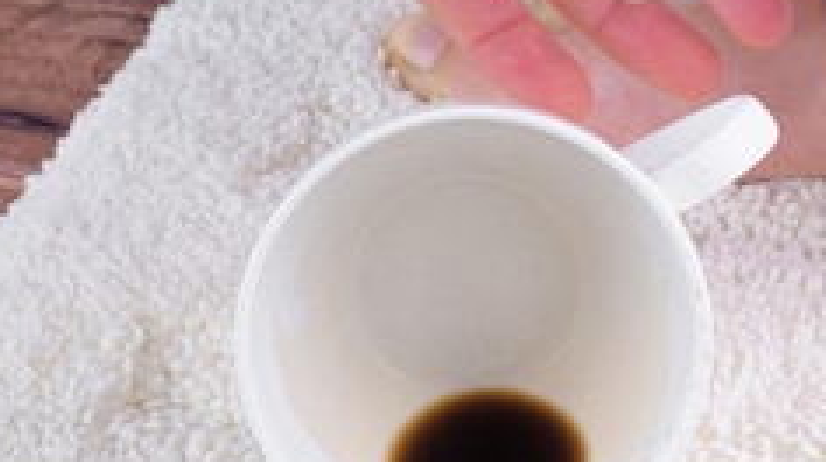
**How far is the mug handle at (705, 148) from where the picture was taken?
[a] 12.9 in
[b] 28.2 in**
b

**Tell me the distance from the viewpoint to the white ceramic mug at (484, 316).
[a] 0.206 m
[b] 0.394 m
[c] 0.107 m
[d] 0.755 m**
d

